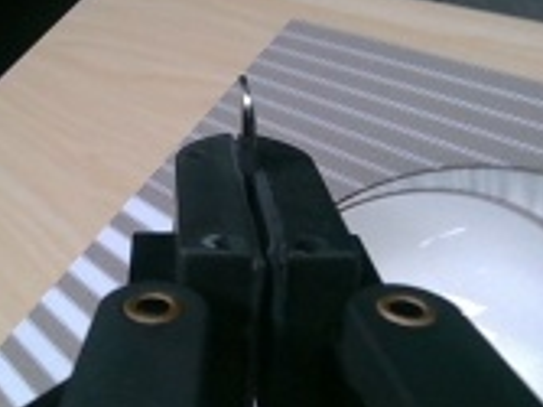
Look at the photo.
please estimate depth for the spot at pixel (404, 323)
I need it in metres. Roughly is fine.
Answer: It's 0.07 metres away.
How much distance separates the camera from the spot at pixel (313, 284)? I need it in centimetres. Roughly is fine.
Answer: Its depth is about 8 centimetres.
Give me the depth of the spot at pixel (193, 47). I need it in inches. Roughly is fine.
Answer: 18 inches, roughly.
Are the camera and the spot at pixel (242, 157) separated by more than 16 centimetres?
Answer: no
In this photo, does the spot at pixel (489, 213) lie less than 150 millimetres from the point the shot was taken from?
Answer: no
